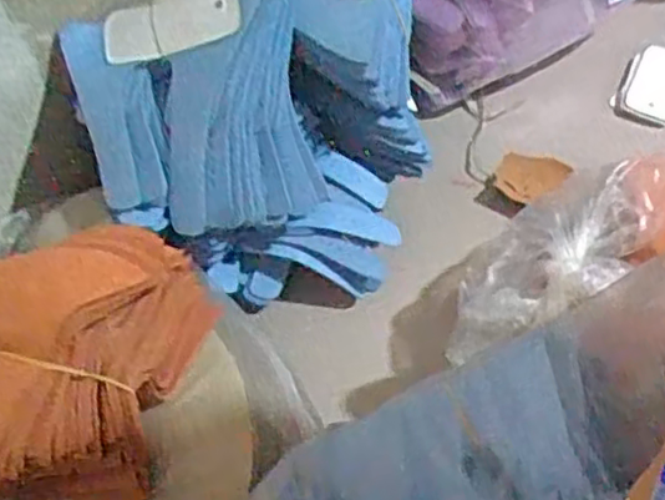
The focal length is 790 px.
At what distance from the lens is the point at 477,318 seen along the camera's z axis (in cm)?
53.1

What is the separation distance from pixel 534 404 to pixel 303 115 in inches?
13.57

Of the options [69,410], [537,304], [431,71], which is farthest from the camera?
[431,71]

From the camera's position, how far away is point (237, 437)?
1.580 ft

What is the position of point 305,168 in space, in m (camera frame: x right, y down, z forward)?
(-0.019, -0.063, 0.638)

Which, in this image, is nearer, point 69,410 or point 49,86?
point 69,410

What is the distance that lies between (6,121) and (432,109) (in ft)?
1.274

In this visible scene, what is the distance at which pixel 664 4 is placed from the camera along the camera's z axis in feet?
3.032

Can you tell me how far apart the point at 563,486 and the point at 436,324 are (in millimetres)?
287

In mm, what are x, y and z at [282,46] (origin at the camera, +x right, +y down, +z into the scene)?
(-36, -153, 626)

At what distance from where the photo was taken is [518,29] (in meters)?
0.767

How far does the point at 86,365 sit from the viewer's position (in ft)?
1.486

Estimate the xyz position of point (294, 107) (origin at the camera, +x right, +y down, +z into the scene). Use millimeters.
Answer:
(-28, -110, 638)

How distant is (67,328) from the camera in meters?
0.442

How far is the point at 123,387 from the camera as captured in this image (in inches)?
18.41

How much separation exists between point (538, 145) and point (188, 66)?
0.361m

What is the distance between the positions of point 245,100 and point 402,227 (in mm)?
171

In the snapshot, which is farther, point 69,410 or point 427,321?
point 427,321

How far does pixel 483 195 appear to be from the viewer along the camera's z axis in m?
0.731

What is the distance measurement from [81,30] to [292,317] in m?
0.255

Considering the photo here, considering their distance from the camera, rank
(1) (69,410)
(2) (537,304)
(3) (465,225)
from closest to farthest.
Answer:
(1) (69,410) < (2) (537,304) < (3) (465,225)

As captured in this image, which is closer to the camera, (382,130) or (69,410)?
(69,410)

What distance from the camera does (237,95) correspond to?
0.596 m
